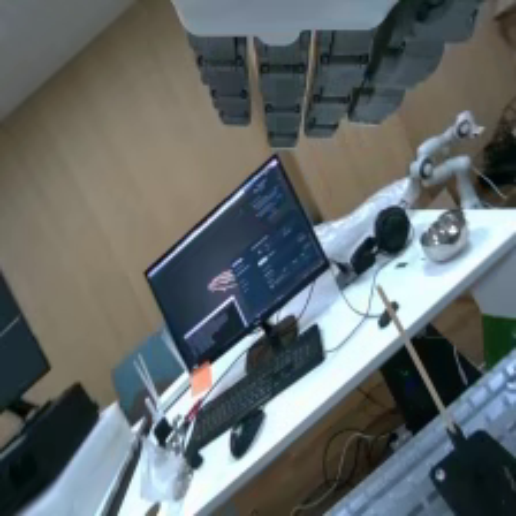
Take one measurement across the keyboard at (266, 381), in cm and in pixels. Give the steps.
Real size ≈ 44.6 cm
Endpoints: (190, 438), (321, 340)
Apparent size = √((321 − 190)² + (438 − 340)²) = 164 px
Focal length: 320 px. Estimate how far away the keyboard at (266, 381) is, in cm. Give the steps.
Distance = focal length × real size / apparent size = 320 × 44.6 / 164 = 87.0 cm
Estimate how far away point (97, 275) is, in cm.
285.0
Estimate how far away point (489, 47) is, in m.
2.732
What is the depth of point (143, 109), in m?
2.747
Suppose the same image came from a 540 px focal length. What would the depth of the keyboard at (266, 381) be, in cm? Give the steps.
Distance = focal length × real size / apparent size = 540 × 44.6 / 164 = 146.9 cm
